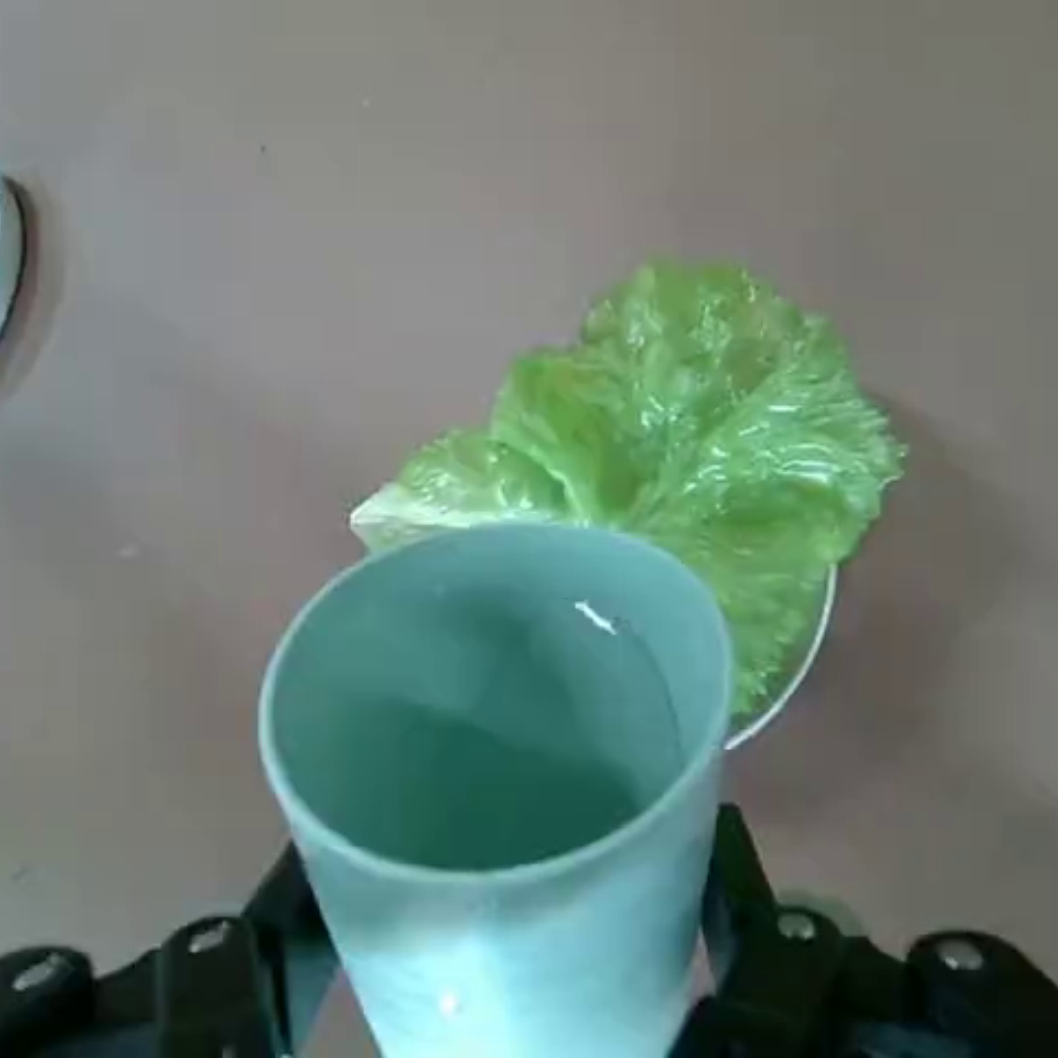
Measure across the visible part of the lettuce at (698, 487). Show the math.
Physical size ≈ 10.4 cm
Opposite edges: (503, 381), (838, 563)
Size in pixels = √((838 − 503)² + (563 − 381)²) = 381 px
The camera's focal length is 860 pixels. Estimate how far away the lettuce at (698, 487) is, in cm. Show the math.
Distance = focal length × physical size / size in pixels = 860 × 10.4 / 381 = 23.5 cm
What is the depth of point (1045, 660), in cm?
23.9
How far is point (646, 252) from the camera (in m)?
0.322
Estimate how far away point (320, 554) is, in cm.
37.5
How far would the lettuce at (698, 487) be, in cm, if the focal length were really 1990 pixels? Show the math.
Distance = focal length × physical size / size in pixels = 1990 × 10.4 / 381 = 54.3 cm
